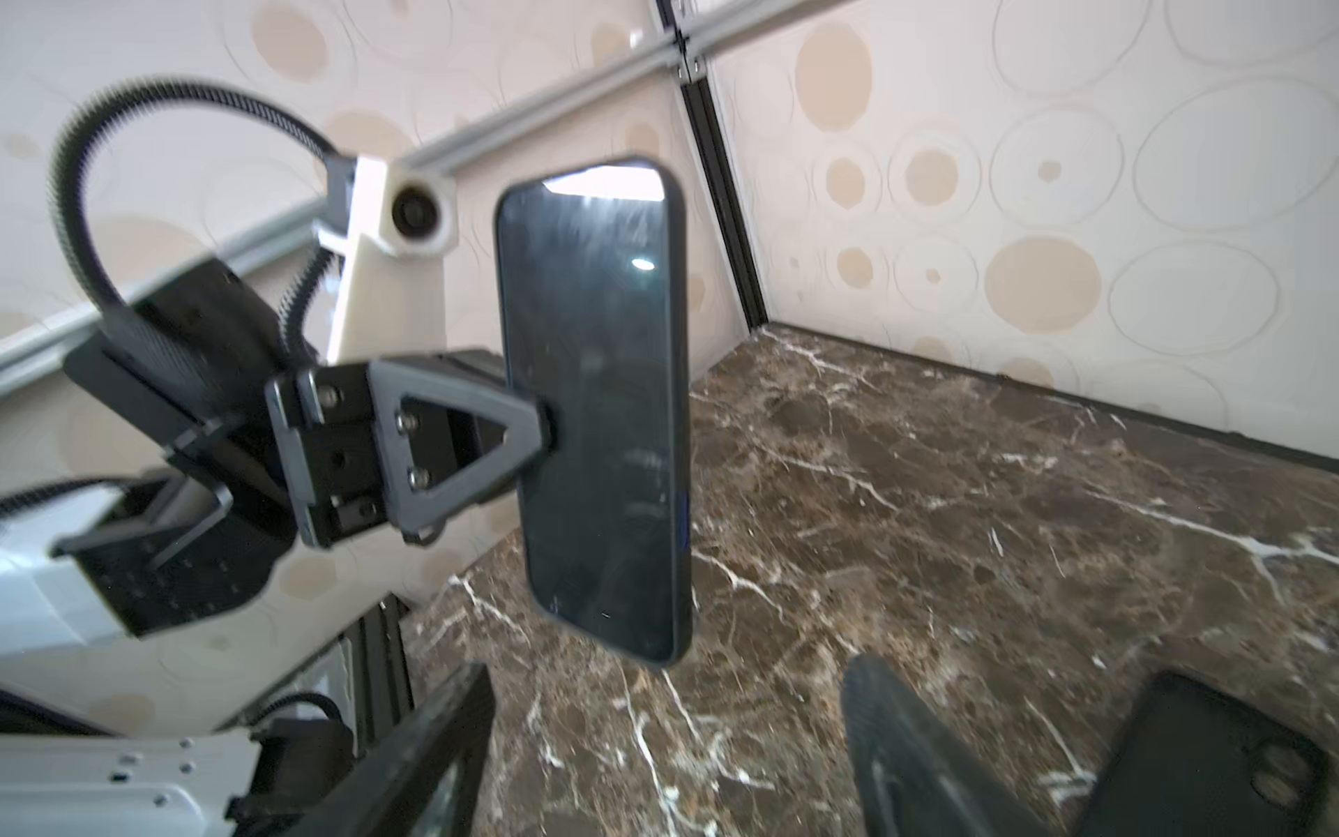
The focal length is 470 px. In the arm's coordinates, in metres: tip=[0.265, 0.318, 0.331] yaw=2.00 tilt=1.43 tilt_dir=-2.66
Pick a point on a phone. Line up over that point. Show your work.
Phone: pixel (593, 405)
Where the gripper would land: below the image
Gap right in the image ≈ -0.017 m
Gap up in the image ≈ 0.076 m
Image right, in the arm's axes = (cos(yaw), sin(yaw)) = (cos(2.00), sin(2.00)) = (-0.416, 0.909)
Image up, in the arm's axes = (-sin(yaw), cos(yaw)) = (-0.909, -0.416)
Move = gap right · image right + gap up · image up = -0.017 · (-0.416, 0.909) + 0.076 · (-0.909, -0.416) = (-0.062, -0.047) m
Target = tip + move = (0.265, 0.318) + (-0.062, -0.047) = (0.203, 0.271) m
Length of the move = √((-0.062)² + (-0.047)²) = 0.078 m
Lined up before the move (within 0.02 m)? 0.078 ≥ 0.02, so no
